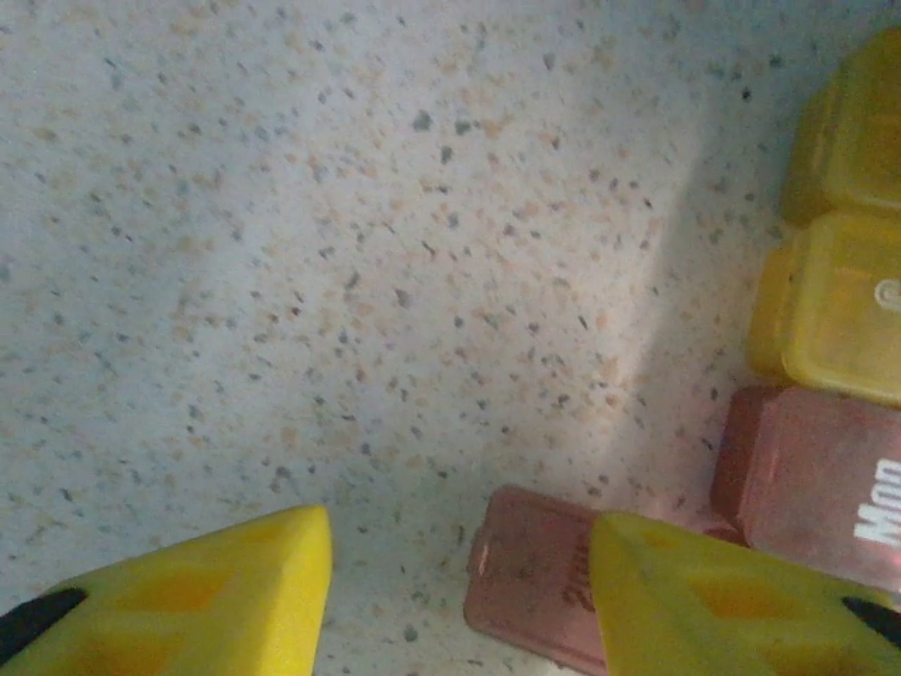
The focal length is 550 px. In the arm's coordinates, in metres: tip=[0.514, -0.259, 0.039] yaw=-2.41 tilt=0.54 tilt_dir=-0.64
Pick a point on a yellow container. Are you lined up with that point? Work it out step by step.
Yellow container: pixel (827, 313)
Going straight down, the gripper lands at: (471, 506)
Offset right in the picture ≈ 0.060 m
Offset up in the picture ≈ 0.037 m
Picture right, in the arm's axes = (cos(yaw), sin(yaw)) = (cos(-2.41), sin(-2.41)) = (-0.744, -0.668)
Picture up, in the arm's axes = (-sin(yaw), cos(yaw)) = (0.668, -0.744)
Move = offset right · picture right + offset up · picture up = 0.060 · (-0.744, -0.668) + 0.037 · (0.668, -0.744) = (-0.020, -0.068) m
New position = tip + move = (0.514, -0.259) + (-0.020, -0.068) = (0.494, -0.327) m
Length of the move = √((-0.020)² + (-0.068)²) = 0.071 m
Lined up (within 0.02 m)? 0.071 ≥ 0.02, so no
